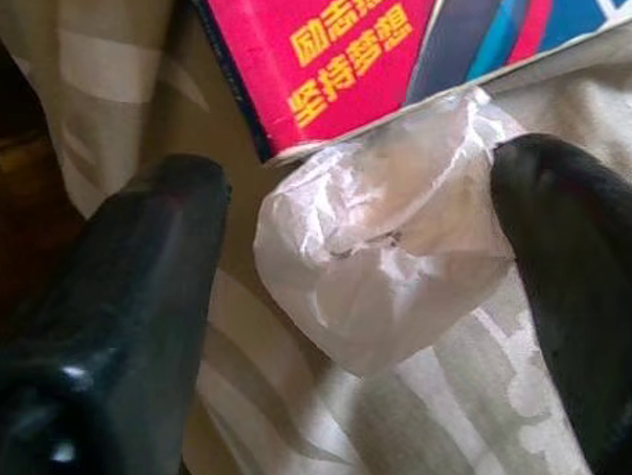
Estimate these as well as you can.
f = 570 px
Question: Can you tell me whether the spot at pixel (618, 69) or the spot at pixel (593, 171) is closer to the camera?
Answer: spot at pixel (593, 171)

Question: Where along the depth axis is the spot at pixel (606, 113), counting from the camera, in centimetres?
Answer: 10.9

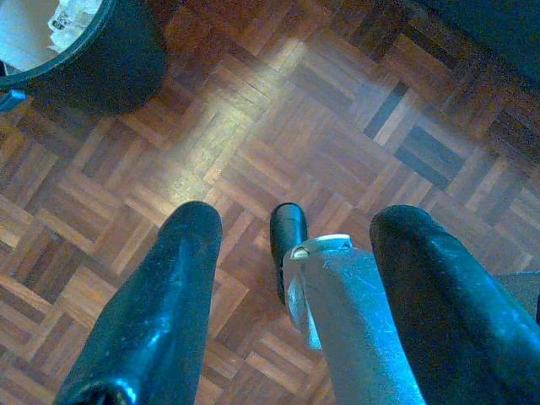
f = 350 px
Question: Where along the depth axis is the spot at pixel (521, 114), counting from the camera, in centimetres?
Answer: 65.4

